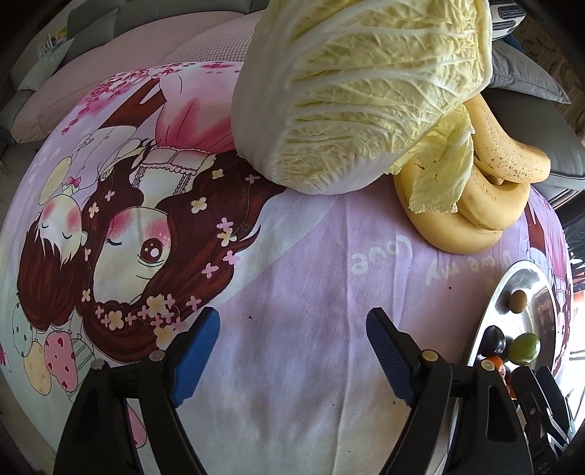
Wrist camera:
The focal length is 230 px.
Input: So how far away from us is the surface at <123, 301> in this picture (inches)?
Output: Its depth is about 5.2in.
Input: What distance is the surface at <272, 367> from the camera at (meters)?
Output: I'd estimate 0.130m.
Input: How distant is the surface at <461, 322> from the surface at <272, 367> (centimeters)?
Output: roughly 15.9cm
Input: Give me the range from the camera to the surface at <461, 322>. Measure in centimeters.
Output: Looks like 14.5cm.
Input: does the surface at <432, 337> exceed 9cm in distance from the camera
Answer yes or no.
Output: yes
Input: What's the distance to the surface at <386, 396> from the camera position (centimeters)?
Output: The surface at <386, 396> sits about 12.6cm away.
